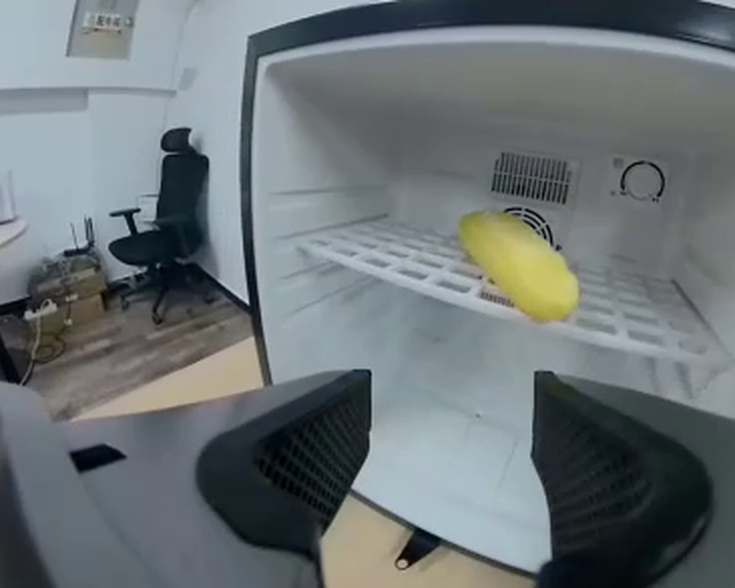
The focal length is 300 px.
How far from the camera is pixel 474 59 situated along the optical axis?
12.5 cm

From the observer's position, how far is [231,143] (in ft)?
5.452

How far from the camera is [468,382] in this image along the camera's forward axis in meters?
0.429

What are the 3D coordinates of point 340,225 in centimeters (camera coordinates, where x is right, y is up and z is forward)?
(-3.2, 7.5, 33.8)

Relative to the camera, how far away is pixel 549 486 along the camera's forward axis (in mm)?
83

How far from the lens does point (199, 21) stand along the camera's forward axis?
1.640 metres

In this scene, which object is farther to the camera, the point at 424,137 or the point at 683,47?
the point at 424,137

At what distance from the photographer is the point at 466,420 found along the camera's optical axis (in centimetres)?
40.9

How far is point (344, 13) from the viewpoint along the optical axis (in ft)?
0.459

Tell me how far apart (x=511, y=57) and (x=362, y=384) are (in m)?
0.162

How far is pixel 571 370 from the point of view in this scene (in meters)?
0.329

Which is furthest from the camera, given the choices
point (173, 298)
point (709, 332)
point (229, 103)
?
point (173, 298)

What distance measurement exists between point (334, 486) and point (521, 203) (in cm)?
31.6

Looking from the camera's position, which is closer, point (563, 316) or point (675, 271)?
point (563, 316)

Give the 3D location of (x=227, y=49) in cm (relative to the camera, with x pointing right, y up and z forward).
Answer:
(-94.8, 139.1, 146.9)

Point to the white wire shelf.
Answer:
[390,255]

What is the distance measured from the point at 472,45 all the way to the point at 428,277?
16.1 centimetres

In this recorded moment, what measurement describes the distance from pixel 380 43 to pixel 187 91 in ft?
8.653
